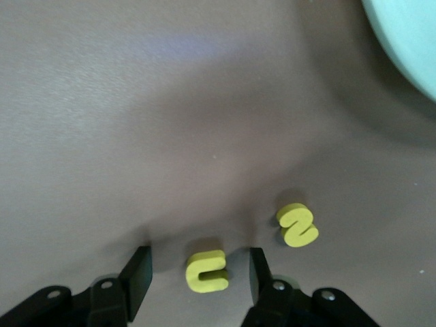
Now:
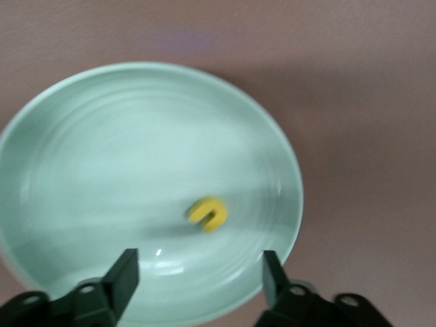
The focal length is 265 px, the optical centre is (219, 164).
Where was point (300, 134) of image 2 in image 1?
out of view
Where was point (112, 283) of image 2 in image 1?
on the gripper
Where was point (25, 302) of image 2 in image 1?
on the gripper
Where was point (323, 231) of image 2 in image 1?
out of view
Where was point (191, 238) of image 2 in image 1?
out of view
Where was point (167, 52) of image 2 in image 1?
out of view
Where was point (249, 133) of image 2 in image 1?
out of view
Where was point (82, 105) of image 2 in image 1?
out of view
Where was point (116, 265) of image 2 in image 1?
on the gripper
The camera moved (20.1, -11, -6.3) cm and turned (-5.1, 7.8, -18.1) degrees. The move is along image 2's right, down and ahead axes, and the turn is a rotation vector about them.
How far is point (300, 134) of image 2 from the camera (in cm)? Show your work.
In image 1: out of view, so can't triangulate
Depth by eye ~ 18.9 cm
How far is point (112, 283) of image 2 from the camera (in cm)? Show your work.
In image 1: it moves with the camera, so can't triangulate
Depth by eye ~ 11.7 cm
